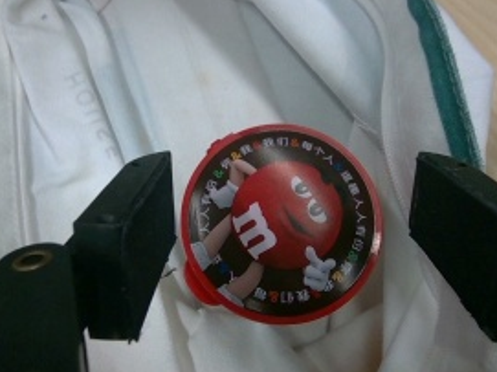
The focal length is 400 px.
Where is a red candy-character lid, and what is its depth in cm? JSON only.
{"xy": [281, 224], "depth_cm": 12.3}
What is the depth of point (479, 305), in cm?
7.6
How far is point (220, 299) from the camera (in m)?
0.118
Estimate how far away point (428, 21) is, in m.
0.140
